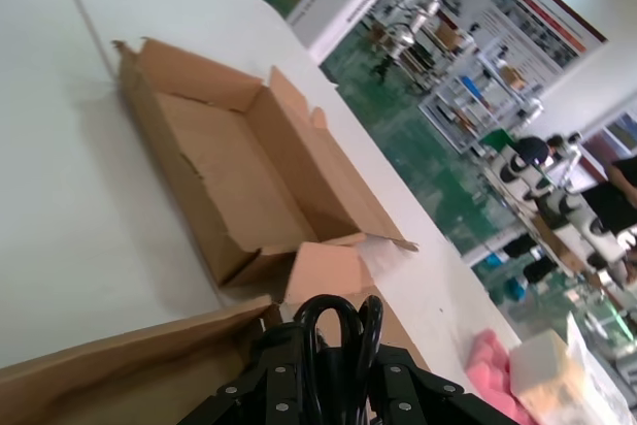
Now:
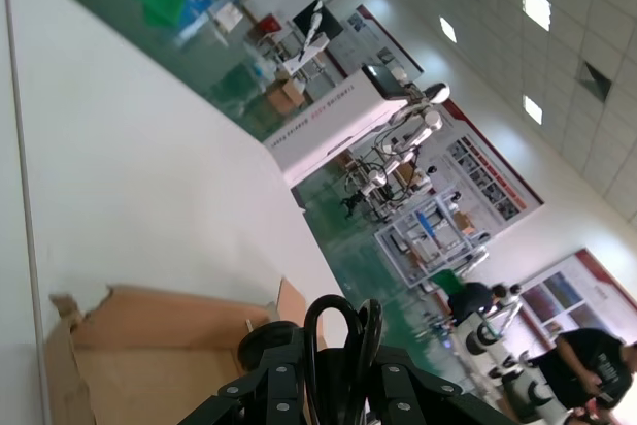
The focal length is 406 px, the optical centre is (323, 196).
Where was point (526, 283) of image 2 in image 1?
[586, 130]
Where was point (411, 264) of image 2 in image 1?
[461, 131]
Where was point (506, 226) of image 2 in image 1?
[563, 74]
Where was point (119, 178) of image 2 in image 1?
[139, 13]
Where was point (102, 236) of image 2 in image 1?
[136, 43]
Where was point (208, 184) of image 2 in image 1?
[213, 24]
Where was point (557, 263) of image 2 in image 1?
[622, 104]
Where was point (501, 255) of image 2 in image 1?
[558, 106]
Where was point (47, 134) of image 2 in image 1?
out of view
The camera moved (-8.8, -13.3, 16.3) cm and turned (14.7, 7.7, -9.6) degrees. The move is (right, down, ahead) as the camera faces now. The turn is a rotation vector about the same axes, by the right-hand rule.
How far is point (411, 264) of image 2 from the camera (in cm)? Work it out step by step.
In image 1: (461, 131)
Lens distortion: small
With the camera's turn undone = (461, 131) rotated by (-14.7, -7.7, 9.6) degrees = (402, 255)
Parallax in x = 402 - 411 = -9 px, too small to triangulate
Depth ~ 617.9 cm
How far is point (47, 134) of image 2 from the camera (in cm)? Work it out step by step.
In image 1: out of view, so can't triangulate
Depth ~ 33.8 cm
